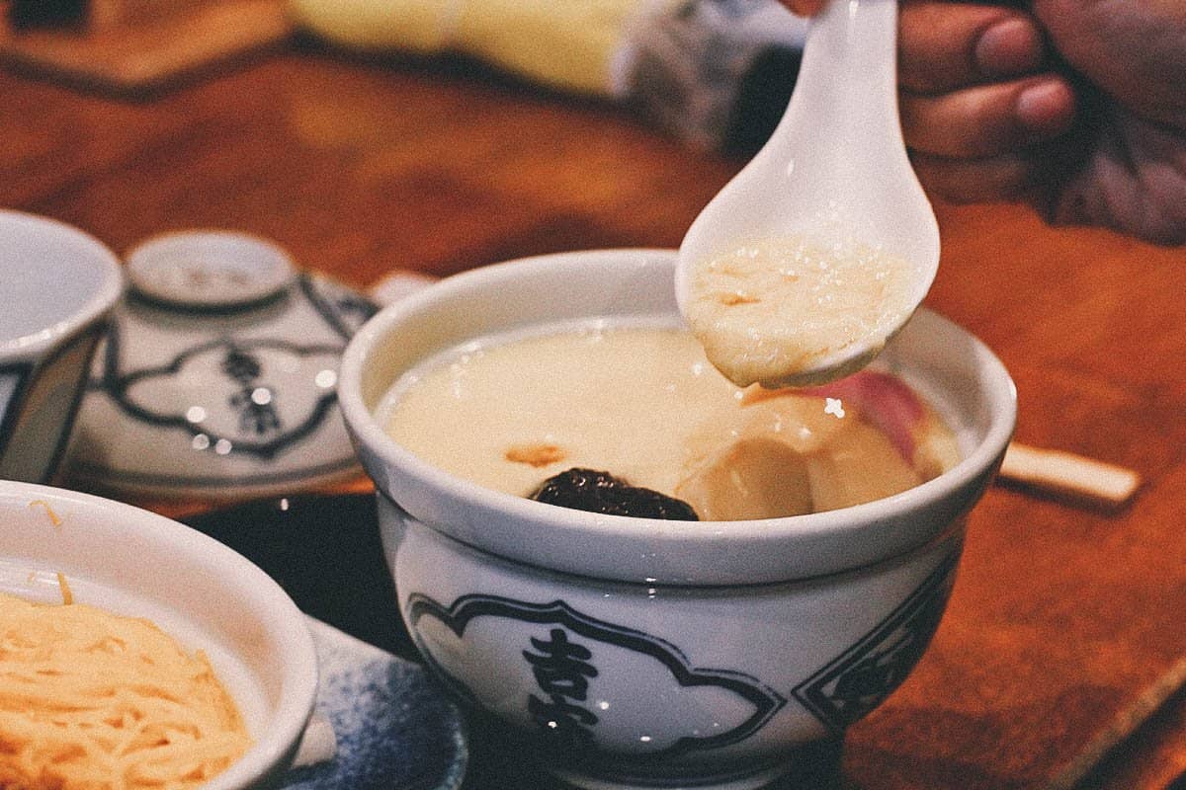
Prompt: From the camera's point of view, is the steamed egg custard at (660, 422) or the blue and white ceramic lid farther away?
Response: the blue and white ceramic lid

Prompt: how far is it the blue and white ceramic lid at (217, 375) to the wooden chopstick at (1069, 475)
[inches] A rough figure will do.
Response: about 8 inches

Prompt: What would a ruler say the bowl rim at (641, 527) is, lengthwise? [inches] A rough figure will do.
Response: about 4 inches

